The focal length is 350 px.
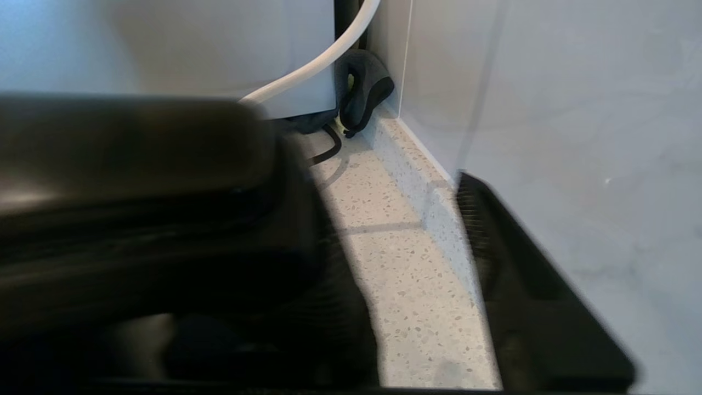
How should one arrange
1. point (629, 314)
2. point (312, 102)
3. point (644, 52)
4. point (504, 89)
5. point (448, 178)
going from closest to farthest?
point (644, 52) → point (629, 314) → point (504, 89) → point (448, 178) → point (312, 102)

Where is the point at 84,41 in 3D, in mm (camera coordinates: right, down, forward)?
(-191, -111, 247)

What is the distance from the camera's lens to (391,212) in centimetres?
28.7

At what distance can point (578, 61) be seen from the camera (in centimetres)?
14.9

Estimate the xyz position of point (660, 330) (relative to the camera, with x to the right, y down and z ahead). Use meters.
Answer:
(0.125, 0.054, 0.144)

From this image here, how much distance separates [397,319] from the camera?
0.225 metres

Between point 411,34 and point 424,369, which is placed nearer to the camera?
point 424,369

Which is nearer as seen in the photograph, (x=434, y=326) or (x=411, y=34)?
(x=434, y=326)

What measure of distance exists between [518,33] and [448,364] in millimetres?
182

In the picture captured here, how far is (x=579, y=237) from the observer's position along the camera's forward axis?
0.169 m

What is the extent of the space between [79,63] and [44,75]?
0.024m

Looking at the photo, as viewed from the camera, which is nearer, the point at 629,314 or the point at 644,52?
the point at 644,52

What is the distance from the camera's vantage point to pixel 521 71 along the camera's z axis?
0.588ft

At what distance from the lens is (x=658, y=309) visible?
5.61 inches

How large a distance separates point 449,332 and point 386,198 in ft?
0.388

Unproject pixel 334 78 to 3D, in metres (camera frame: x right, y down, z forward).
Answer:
(-0.020, -0.120, 0.352)

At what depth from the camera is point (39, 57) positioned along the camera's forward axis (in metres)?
0.241

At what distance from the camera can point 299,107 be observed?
0.362 metres

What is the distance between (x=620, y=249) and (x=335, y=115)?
27.6 cm

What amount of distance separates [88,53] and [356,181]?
221 mm

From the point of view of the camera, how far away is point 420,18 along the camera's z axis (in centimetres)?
25.5

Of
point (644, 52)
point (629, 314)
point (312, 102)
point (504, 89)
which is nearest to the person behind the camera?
point (644, 52)

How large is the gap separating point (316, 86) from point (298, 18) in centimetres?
6.7
